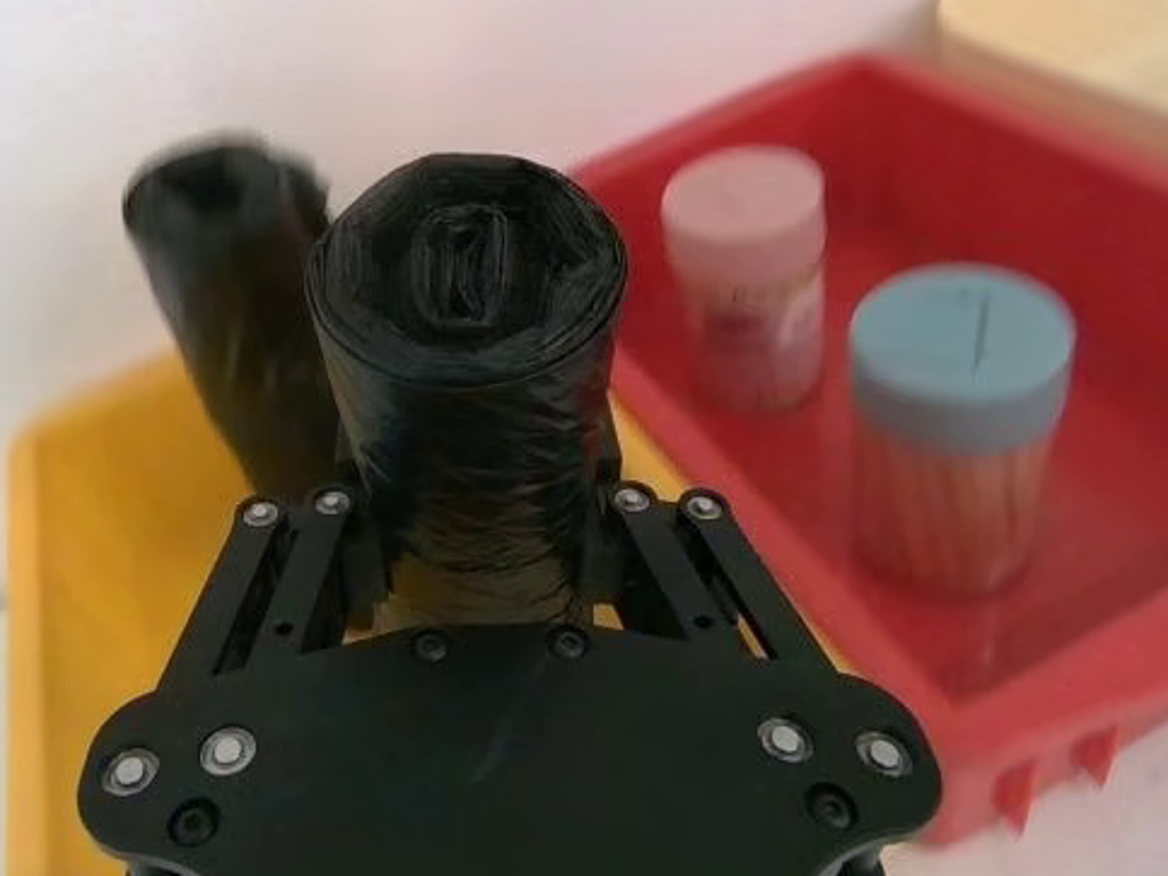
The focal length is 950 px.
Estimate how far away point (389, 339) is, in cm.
12.5
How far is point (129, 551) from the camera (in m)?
0.357
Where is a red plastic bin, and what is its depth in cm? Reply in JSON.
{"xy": [1031, 684], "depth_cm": 18.7}
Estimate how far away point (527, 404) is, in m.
0.125
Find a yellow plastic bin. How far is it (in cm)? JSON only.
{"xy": [1089, 25], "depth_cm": 43.9}
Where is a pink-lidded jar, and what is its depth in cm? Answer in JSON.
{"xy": [746, 206], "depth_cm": 30.5}
